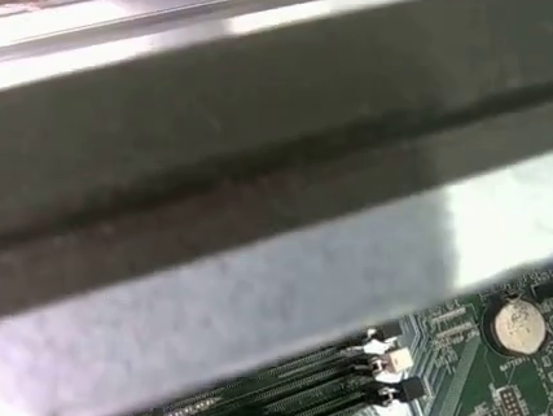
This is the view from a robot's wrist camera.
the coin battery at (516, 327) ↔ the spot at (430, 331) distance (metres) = 0.03
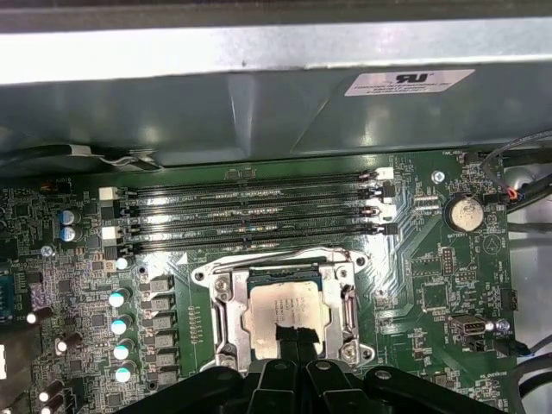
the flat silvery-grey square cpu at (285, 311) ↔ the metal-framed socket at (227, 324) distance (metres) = 0.03
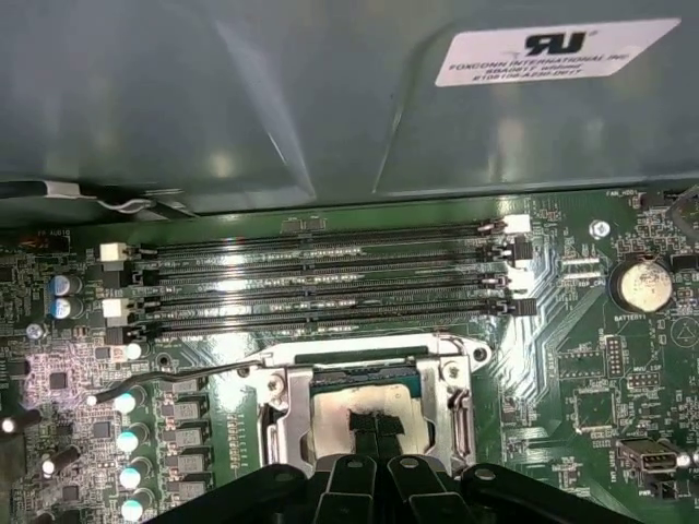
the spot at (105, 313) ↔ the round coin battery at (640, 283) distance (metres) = 0.20
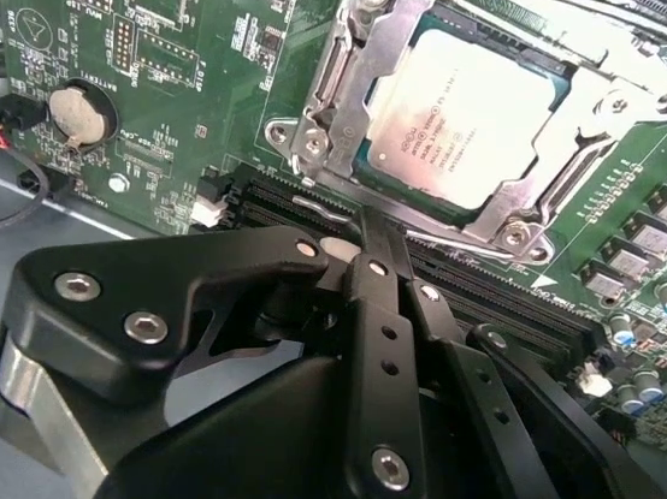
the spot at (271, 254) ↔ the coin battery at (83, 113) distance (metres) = 0.10
